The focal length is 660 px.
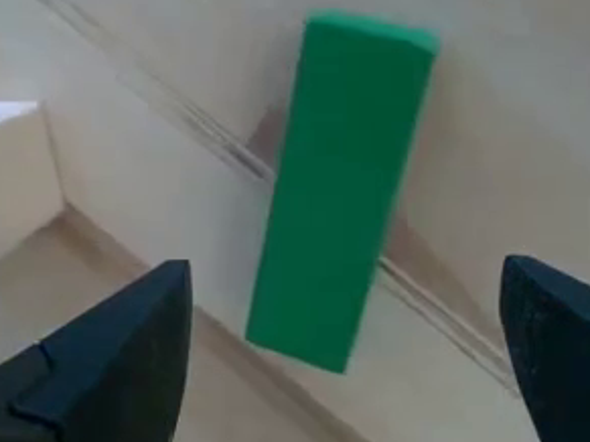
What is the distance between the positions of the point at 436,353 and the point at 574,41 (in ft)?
0.251

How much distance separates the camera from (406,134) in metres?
0.125

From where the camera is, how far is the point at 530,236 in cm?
14.0

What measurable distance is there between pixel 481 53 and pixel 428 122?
0.017 metres

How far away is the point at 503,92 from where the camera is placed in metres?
0.129

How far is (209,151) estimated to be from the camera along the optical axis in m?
0.151

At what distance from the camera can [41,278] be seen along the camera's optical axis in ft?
0.593

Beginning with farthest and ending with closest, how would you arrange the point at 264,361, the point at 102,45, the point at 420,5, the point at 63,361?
the point at 264,361, the point at 102,45, the point at 420,5, the point at 63,361

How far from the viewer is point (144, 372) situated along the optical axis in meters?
0.082

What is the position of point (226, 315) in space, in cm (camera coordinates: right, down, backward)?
(-1.8, 2.4, -16.9)

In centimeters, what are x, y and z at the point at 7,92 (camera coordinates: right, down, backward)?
(-7.1, -3.2, -15.9)

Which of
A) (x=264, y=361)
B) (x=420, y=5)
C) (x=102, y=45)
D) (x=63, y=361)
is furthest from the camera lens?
(x=264, y=361)

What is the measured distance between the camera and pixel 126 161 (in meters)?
0.158

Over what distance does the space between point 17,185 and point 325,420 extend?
0.318 ft

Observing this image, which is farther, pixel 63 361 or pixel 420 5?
pixel 420 5

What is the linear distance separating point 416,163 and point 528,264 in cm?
4.2

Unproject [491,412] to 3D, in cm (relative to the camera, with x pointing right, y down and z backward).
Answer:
(4.7, 4.5, -16.0)

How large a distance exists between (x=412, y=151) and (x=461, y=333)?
0.045m

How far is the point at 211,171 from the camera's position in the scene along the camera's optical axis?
153 mm

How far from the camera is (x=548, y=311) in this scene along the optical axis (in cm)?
9.0

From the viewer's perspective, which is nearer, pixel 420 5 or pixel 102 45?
pixel 420 5

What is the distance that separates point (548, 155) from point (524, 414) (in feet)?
0.211

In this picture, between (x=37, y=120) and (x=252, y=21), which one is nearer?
(x=252, y=21)
